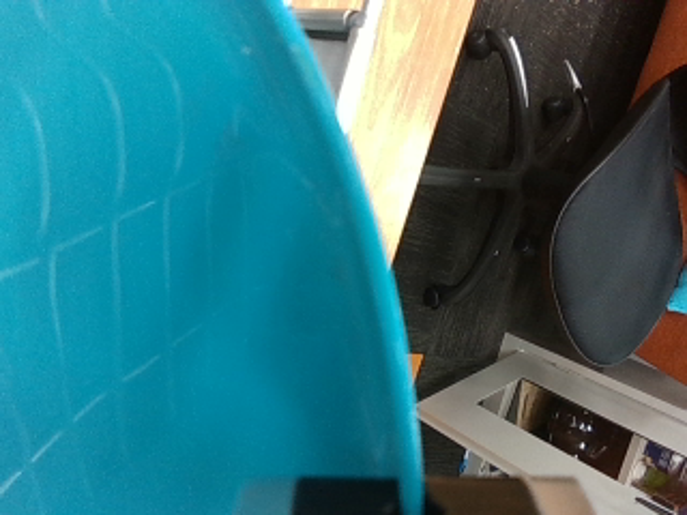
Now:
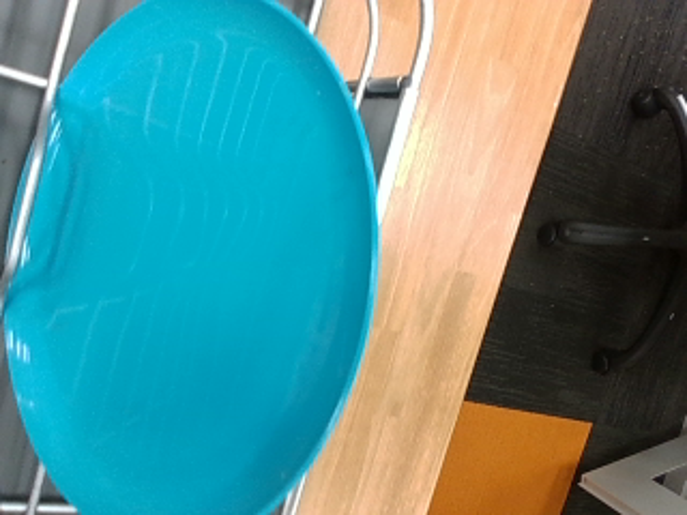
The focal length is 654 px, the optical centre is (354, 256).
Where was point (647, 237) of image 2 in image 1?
[478, 177]
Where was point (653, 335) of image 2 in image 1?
[480, 271]
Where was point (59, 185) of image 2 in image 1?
out of view
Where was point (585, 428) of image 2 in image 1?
[417, 359]
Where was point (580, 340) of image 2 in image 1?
[415, 277]
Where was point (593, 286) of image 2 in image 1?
[427, 225]
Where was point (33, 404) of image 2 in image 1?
out of view
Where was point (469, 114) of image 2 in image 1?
[369, 57]
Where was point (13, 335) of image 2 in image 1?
out of view
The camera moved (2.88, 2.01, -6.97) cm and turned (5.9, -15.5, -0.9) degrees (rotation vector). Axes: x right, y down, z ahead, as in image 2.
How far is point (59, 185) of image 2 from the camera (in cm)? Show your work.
Match in image 1: out of view, so can't triangulate
Estimated depth ≈ 24.9 cm
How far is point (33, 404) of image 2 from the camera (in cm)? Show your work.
Match in image 1: out of view, so can't triangulate
Estimated depth ≈ 24.2 cm
